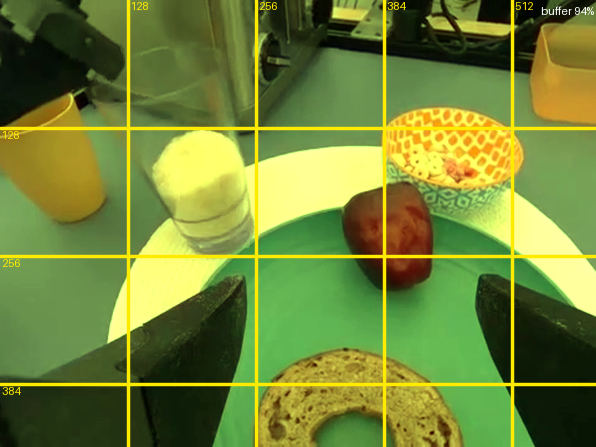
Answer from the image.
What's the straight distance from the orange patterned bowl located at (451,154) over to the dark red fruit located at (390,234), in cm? about 18.6 cm
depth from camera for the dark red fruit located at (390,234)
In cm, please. about 26.5 cm
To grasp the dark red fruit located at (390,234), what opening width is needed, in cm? about 5.7 cm
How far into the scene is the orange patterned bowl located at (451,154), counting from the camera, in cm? about 40.9 cm
